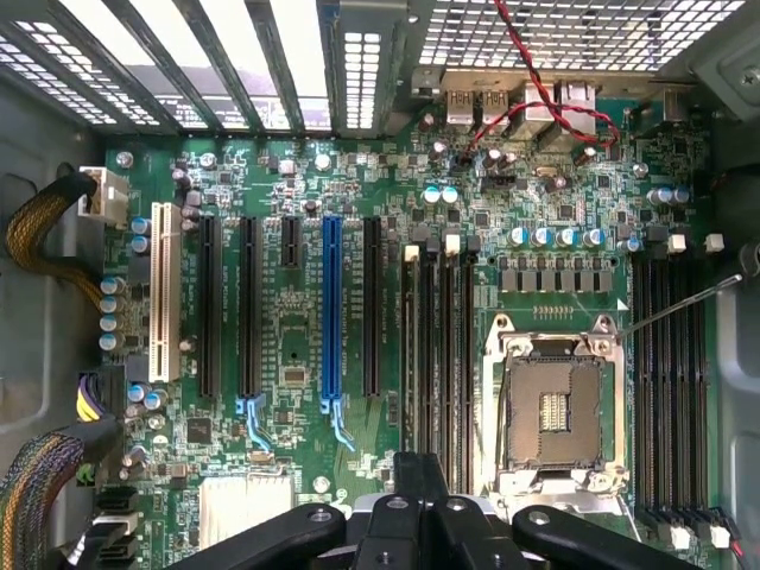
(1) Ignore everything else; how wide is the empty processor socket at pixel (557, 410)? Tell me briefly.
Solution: Around 0.047 m across.
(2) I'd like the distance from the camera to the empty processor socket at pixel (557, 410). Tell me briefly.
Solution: About 0.245 m.
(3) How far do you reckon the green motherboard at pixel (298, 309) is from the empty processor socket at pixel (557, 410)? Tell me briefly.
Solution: About 0.145 m apart.
